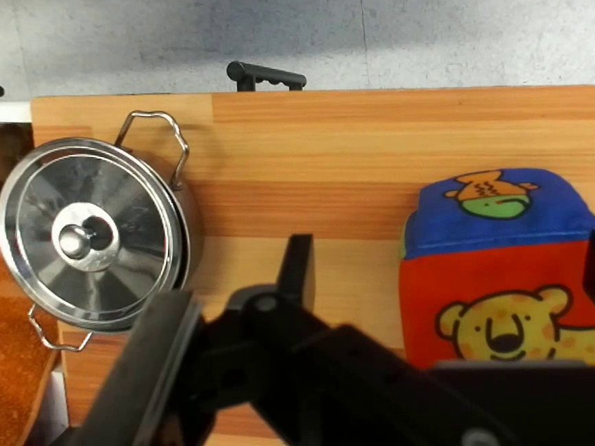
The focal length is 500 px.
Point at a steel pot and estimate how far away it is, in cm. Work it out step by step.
Position in the image: (101, 236)
Edge pixels: (8, 268), (191, 194)
Size in pixels = √((191 - 8)² + (268 - 194)²) = 197 px
Real size ≈ 10.4 cm
Depth = focal length × real size / size in pixels = 500 × 10.4 / 197 = 26.4 cm
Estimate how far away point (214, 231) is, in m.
0.284
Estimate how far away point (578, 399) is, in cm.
8.4
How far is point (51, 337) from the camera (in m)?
0.323
